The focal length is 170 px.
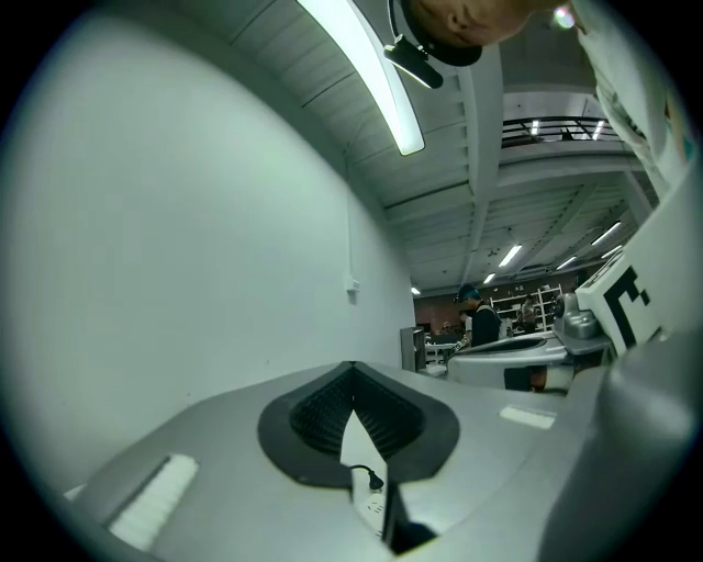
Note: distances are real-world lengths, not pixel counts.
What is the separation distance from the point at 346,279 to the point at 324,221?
0.35 meters

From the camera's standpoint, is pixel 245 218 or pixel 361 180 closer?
pixel 245 218

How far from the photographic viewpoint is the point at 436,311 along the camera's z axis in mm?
4651

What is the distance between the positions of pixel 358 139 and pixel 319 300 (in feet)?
4.64

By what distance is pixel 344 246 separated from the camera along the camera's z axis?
1008 mm

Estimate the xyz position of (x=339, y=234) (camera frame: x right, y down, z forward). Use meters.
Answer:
(-0.067, -0.286, 0.992)

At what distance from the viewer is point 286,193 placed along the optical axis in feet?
2.15

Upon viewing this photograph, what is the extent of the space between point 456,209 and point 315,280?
2.48 meters

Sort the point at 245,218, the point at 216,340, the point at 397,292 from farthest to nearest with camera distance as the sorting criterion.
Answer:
1. the point at 397,292
2. the point at 245,218
3. the point at 216,340

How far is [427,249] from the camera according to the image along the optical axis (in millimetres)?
3388

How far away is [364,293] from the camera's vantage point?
1.13 m

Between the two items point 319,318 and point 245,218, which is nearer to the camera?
point 245,218

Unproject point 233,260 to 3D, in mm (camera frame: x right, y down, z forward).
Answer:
(-350, -61, 433)

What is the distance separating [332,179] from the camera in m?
1.02

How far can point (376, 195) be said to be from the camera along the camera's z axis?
1.88 m

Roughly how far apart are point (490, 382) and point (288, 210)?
77.6 centimetres

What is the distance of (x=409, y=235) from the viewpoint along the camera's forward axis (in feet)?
9.41
